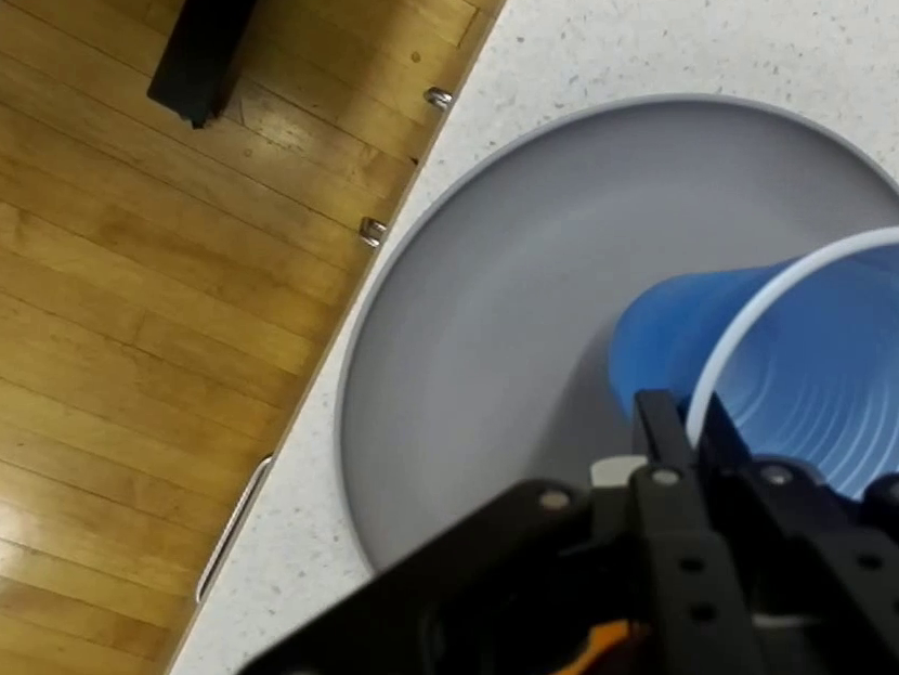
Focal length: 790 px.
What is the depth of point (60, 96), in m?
1.014
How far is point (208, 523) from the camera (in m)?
1.219
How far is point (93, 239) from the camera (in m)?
1.070
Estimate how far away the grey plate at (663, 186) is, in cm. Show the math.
Physical size ≈ 21.7 cm
Edge pixels: (342, 475), (796, 117)
Apparent size = √((796 - 342)² + (475 - 117)²) = 578 px
Distance from the camera = focal length × physical size / apparent size = 790 × 21.7 / 578 = 29.7 cm
